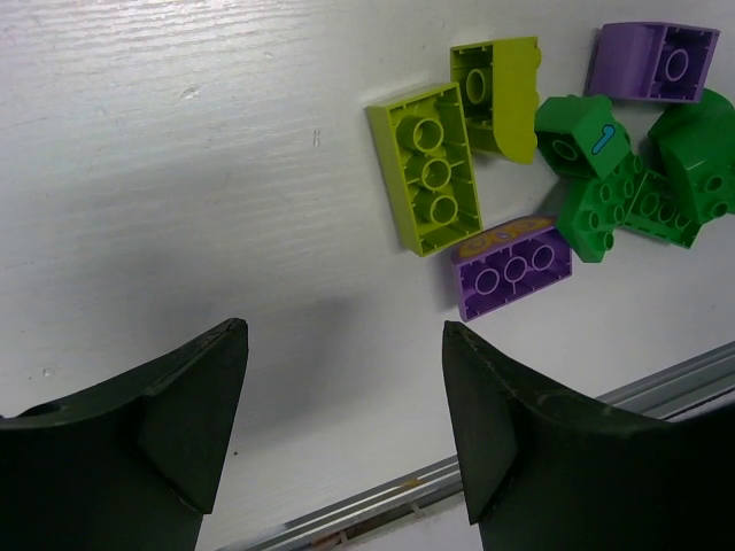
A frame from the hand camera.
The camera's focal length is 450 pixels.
Taken left-right from the claw, the yellow-green lego @ column 419, row 132 is located 0.029 m to the right.
The gripper's remaining advance to be level with the purple lego @ column 649, row 62 is 0.119 m.
The approach depth from the fingertips to the yellow-green lego @ column 419, row 132 is about 0.080 m.
